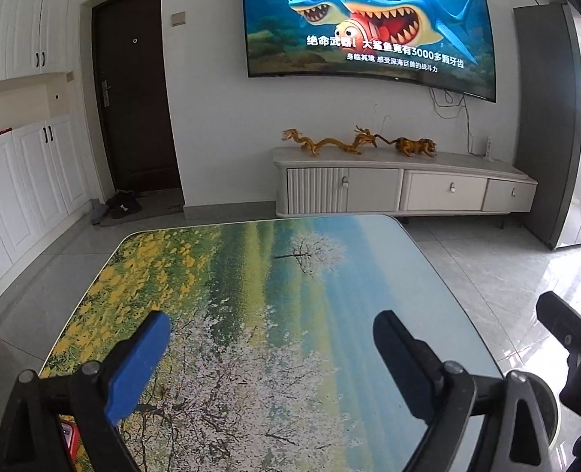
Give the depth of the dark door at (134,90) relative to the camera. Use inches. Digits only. 65.0
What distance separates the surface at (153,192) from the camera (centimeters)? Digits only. 206.4
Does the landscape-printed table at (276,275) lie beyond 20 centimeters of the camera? Yes
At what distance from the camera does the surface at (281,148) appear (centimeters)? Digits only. 135.9
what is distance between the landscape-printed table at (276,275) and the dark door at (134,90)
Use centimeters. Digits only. 218.0
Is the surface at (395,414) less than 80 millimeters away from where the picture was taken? No
